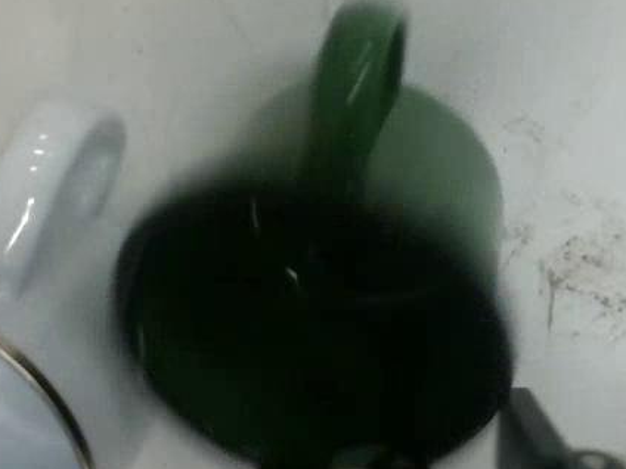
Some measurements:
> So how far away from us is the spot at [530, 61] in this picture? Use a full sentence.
The estimated depth of the spot at [530, 61] from the camera is 0.267 meters.
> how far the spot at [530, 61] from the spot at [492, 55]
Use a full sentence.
The Euclidean distance from the spot at [530, 61] to the spot at [492, 55] measures 0.011 meters.
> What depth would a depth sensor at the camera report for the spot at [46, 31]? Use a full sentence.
The spot at [46, 31] lies at roughly 0.278 meters from the camera.
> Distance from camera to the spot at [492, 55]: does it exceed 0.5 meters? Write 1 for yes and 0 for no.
0
